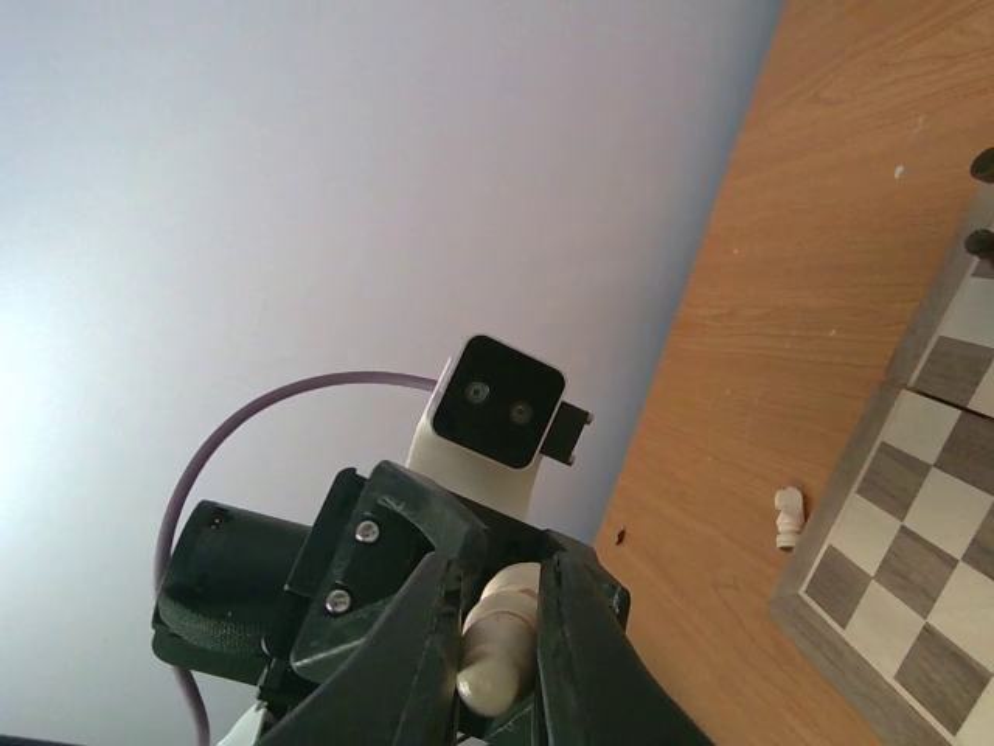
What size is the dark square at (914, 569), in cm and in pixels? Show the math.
Actual size ≈ 2.8 cm
Opposite edges: (898, 598), (930, 544)
Apparent size = sqrt((930 - 898)^2 + (598 - 544)^2) = 63 px
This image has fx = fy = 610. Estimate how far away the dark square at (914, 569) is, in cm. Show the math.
Distance = focal length * actual size / apparent size = 610 * 2.8 / 63 = 27.1 cm
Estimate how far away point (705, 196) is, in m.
0.66
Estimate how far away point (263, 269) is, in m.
0.59
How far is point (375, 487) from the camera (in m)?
0.19
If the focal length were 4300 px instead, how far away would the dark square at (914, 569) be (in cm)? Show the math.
Distance = focal length * actual size / apparent size = 4300 * 2.8 / 63 = 191.1 cm
